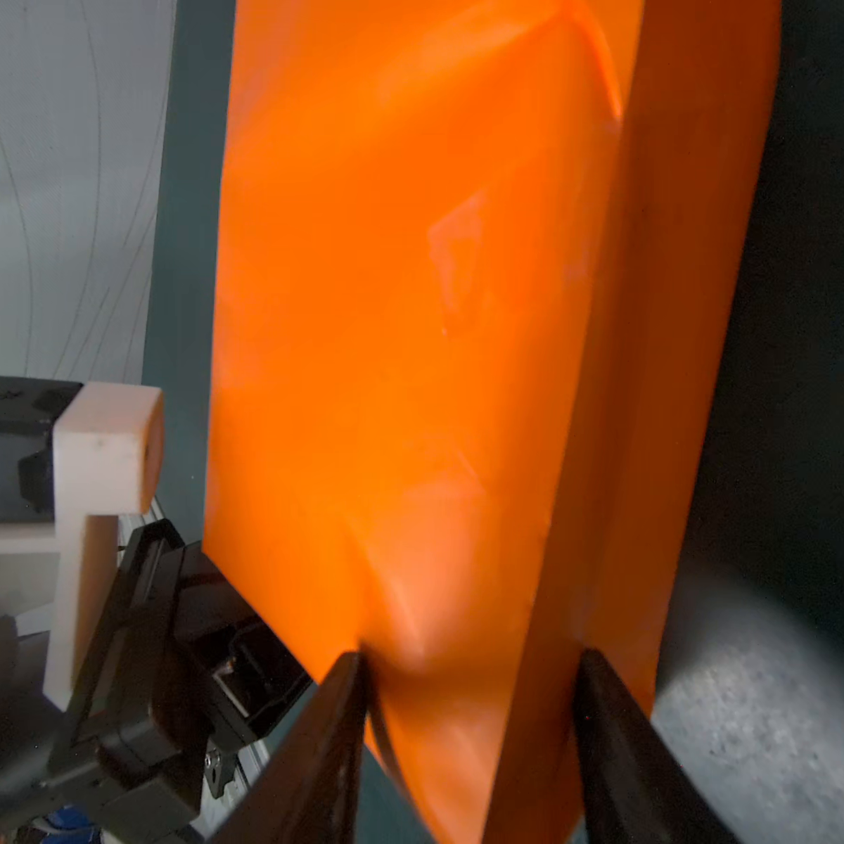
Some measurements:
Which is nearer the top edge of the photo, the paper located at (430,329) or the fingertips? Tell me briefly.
The paper located at (430,329) is closer to the top edge than the fingertips.
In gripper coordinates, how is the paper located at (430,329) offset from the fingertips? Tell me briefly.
0.4 centimetres left, 6.3 centimetres up and 1.3 centimetres forward, gripper frame.
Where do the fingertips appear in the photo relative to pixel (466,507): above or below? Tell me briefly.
In the photo, the fingertips are below pixel (466,507).
